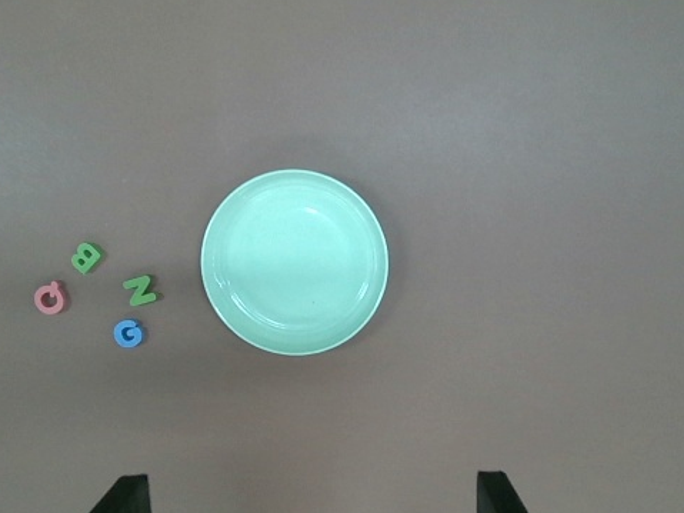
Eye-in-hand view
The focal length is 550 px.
**How much distance separates the camera from the spot at pixel 173,286, in millimetres?**
~615 mm.

**What is the distance between the spot at pixel 173,286 and the spot at pixel 387,347, measured point to point, in millimetres?**
~248 mm.

**Depth of the spot at pixel 351,310 from the viewer, in millimetres?**
~605 mm.

**Give me the direct distance from the spot at pixel 213,346 to the spot at pixel 370,440. In millimetres, please.**
~211 mm.

**I'd like to know the distance between the spot at pixel 643,392 and the spot at pixel 351,310. In millimetres, please.**
~349 mm.

**What's the range from the camera to the spot at pixel 213,346, in millimetres?**
~623 mm.

